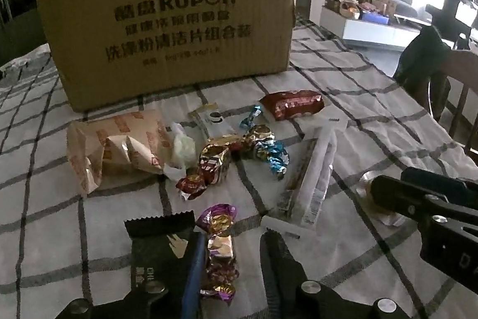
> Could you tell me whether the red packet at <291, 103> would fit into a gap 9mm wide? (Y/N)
N.
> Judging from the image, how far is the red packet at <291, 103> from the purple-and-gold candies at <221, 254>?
~137mm.
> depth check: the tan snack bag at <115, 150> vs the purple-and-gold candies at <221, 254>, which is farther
The tan snack bag.
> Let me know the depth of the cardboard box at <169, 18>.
~179mm.
